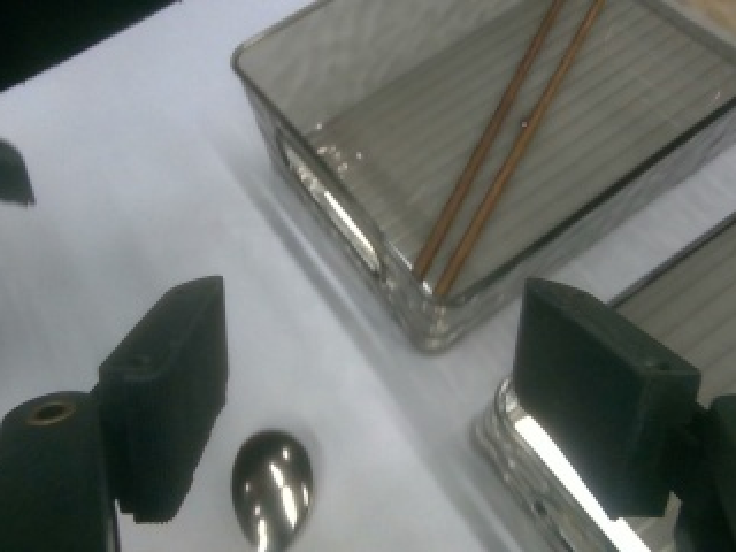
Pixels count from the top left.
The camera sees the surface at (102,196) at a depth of 28.5 cm.
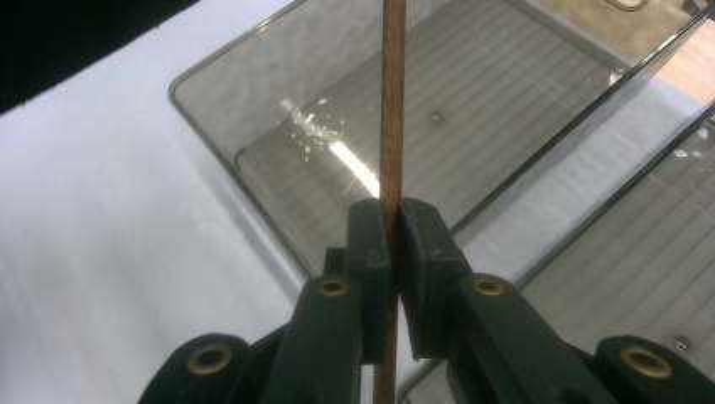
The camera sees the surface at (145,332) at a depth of 21.9 cm.
